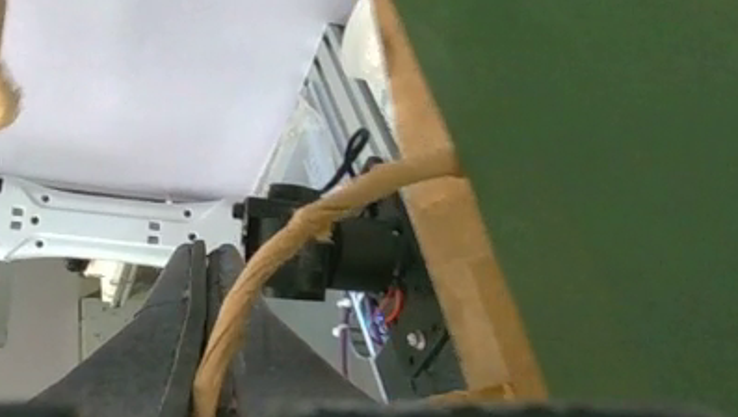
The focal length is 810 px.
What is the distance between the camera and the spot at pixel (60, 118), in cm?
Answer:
About 86.8 centimetres.
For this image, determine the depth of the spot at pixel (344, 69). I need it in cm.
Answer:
About 83.1 centimetres.
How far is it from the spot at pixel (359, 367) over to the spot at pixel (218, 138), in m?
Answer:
About 0.356 metres.
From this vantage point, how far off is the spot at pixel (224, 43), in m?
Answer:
About 0.865 metres.
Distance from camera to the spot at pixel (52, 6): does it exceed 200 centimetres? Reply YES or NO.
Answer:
NO.
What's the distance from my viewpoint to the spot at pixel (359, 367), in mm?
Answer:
About 741 millimetres.
